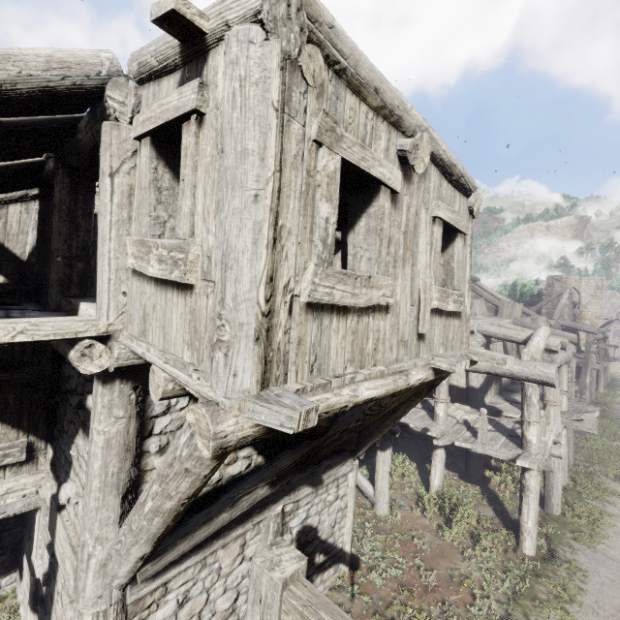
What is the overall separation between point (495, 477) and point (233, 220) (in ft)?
44.0

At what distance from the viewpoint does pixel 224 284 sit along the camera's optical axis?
6.57ft

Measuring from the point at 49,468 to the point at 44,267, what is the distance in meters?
3.93

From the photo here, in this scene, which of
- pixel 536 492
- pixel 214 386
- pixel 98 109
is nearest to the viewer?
pixel 214 386

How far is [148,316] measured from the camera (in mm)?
3027

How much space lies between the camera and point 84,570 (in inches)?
134

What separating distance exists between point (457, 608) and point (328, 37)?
983 centimetres

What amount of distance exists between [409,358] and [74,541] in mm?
4746

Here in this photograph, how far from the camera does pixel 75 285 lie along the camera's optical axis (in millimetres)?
5059

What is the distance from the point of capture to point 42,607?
4.62 metres

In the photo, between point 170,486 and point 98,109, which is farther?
point 98,109

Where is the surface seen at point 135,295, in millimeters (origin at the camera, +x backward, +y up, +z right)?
(-3246, 147, -1831)

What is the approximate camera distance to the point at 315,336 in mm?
2562

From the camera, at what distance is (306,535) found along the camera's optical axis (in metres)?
6.03

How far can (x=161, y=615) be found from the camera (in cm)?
397

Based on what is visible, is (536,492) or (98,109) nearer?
(98,109)

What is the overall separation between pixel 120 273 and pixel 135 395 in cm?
137

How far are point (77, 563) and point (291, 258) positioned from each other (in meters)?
4.25

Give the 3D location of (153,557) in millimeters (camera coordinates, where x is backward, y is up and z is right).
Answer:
(-3486, -2784, -1760)

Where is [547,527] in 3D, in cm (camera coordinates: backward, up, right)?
(-887, -622, 680)

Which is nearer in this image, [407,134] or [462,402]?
[407,134]

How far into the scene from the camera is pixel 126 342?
3174mm

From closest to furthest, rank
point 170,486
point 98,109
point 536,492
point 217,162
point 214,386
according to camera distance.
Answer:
point 214,386 → point 217,162 → point 170,486 → point 98,109 → point 536,492
